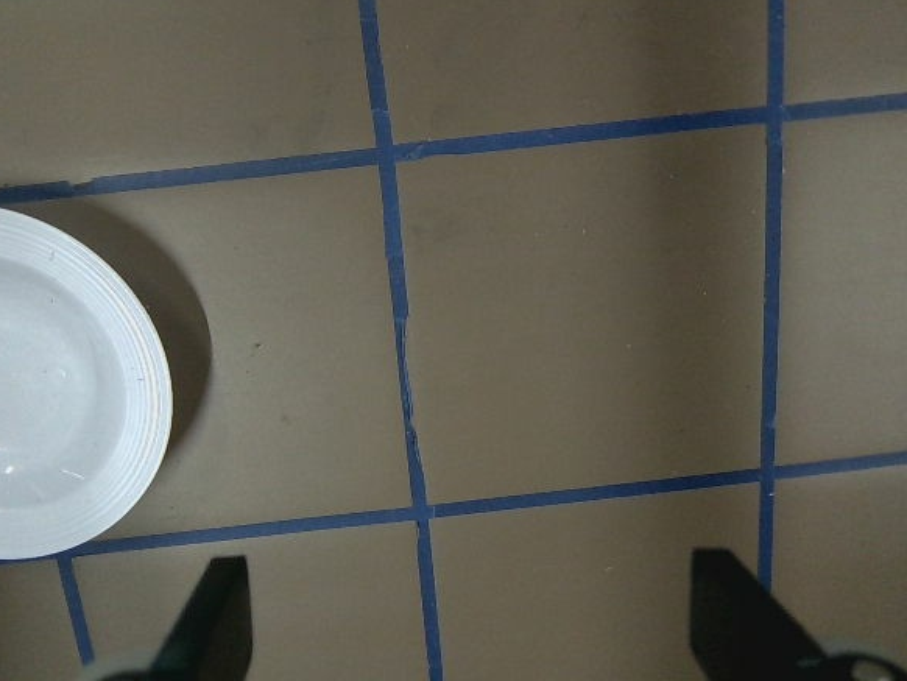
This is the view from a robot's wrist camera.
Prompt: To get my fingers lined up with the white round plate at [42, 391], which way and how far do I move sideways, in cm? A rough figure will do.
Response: 24cm left

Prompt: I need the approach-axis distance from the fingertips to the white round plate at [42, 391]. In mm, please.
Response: 292mm

